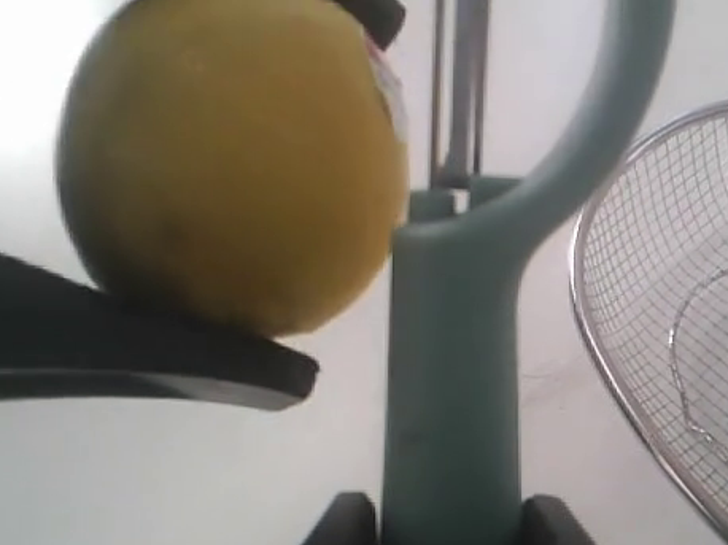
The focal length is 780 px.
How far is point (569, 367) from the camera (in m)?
0.360
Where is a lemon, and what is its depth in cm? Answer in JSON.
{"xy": [231, 145], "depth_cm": 11.1}
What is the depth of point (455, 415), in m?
0.103
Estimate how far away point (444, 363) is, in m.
0.104
